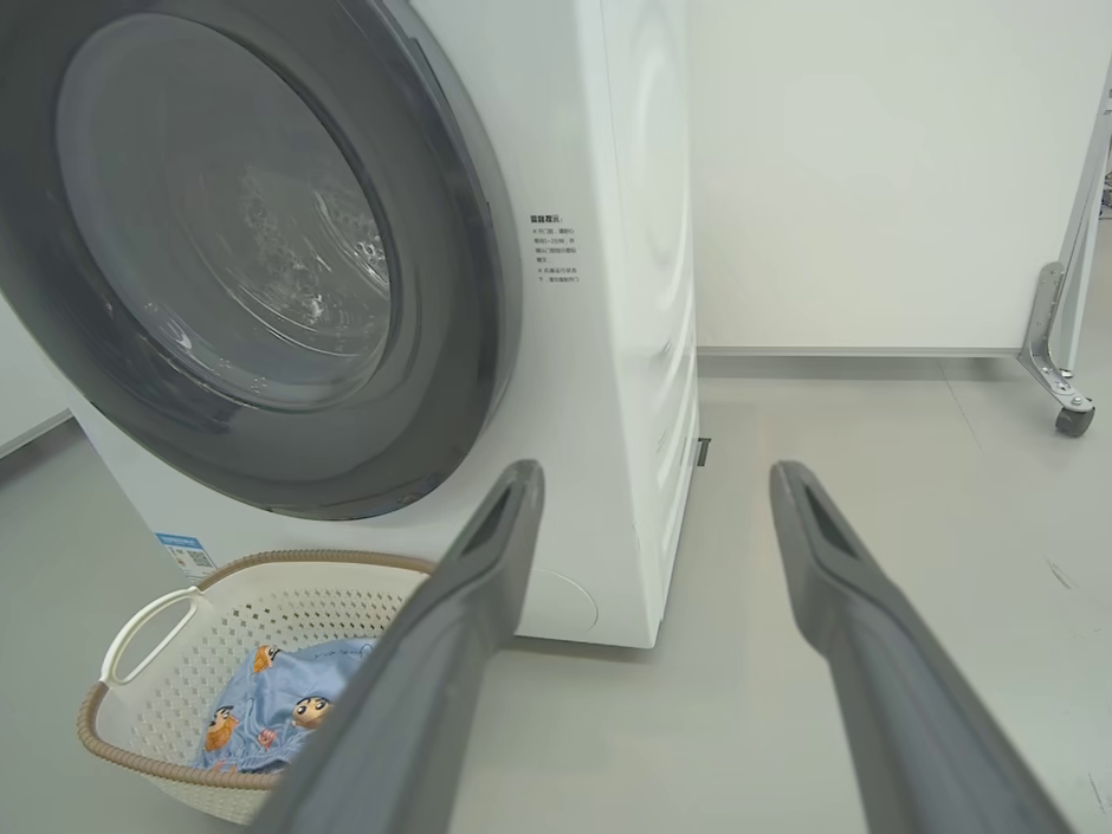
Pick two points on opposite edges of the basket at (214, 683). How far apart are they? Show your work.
Physical size ≈ 23.0 cm
Opposite edges: (147, 778), (311, 550)
Size in pixels = √((311 − 147)² + (778 − 550)²) = 281 px
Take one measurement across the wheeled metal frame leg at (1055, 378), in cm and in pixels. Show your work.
Physical size ≈ 24.5 cm
Opposite edges: (1036, 288), (1067, 434)
Size in pixels = √((1067 − 1036)² + (434 − 288)²) = 149 px
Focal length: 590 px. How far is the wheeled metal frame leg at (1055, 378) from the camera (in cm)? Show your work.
Depth = focal length × physical size / size in pixels = 590 × 24.5 / 149 = 97.0 cm
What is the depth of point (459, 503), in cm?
52.4
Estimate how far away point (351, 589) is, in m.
0.598
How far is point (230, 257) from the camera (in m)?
0.487
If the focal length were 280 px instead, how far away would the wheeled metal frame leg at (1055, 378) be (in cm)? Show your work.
Depth = focal length × physical size / size in pixels = 280 × 24.5 / 149 = 46.0 cm
